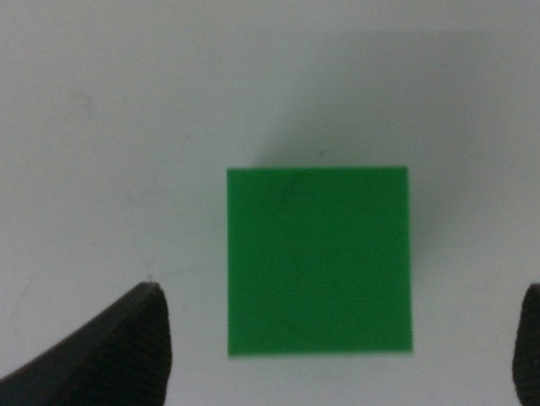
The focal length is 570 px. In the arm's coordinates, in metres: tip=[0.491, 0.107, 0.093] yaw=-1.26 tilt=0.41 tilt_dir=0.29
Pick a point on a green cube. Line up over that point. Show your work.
Green cube: pixel (317, 218)
Spot straight below the gripper: (334, 302)
Error right in the image: about -0.004 m
Error up in the image: about 0.022 m
Image right, in the arm's axes = (cos(yaw), sin(yaw)) = (cos(-1.26), sin(-1.26)) = (0.306, -0.952)
Image up, in the arm's axes = (-sin(yaw), cos(yaw)) = (0.952, 0.306)
Move = error right * image right + error up * image up = -0.004 * (0.306, -0.952) + 0.022 * (0.952, 0.306) = (0.020, 0.011) m
Target = tip + move = (0.491, 0.107) + (0.020, 0.011) = (0.511, 0.118) m
Distance to move = sqrt(0.020^2 + 0.011^2) = 0.023 m
Lined up before moving (within 0.02 m)? 0.023 >= 0.02, so no
